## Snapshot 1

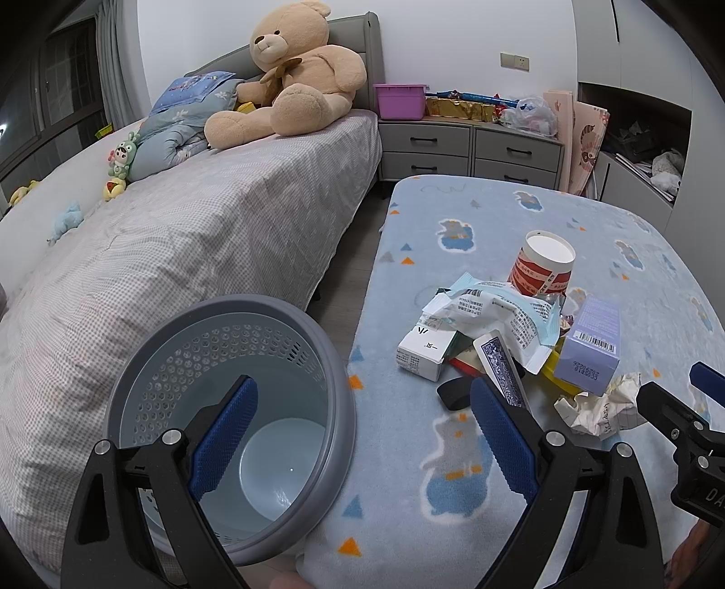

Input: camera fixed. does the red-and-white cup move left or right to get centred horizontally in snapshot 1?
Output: Left.
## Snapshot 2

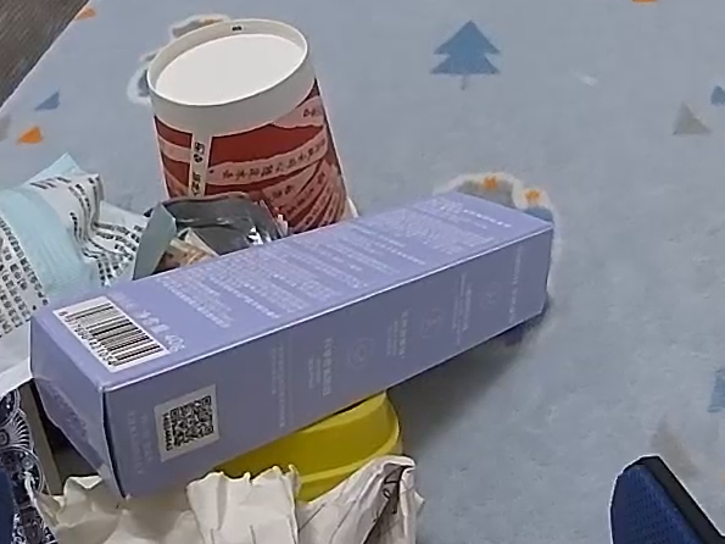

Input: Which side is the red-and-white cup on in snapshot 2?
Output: Left.
